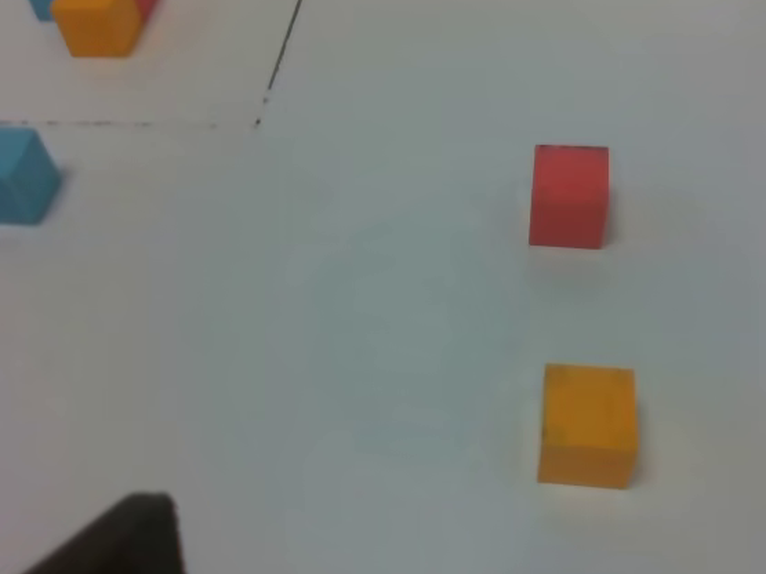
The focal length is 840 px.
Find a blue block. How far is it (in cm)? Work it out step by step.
Pixel: (29, 173)
Edges: (30, 129), (30, 224)
Size in pixels = 224 - 129 = 95 px
True size ≈ 5.4 cm
Depth = focal length · true size / size in pixels = 840 · 5.4 / 95 = 47.7 cm
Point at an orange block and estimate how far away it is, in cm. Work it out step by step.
Pixel: (590, 410)
Edges: (586, 485), (594, 367)
Size in pixels = √((594 - 586)² + (485 - 367)²) = 118 px
True size ≈ 5.2 cm
Depth = focal length · true size / size in pixels = 840 · 5.2 / 118 = 37.0 cm
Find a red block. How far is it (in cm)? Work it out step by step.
Pixel: (572, 175)
Edges: (567, 246), (574, 146)
Size in pixels = √((574 - 567)² + (246 - 146)²) = 100 px
True size ≈ 5.3 cm
Depth = focal length · true size / size in pixels = 840 · 5.3 / 100 = 44.5 cm
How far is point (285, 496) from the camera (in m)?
0.373
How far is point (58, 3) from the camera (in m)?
0.556
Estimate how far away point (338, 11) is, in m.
0.610
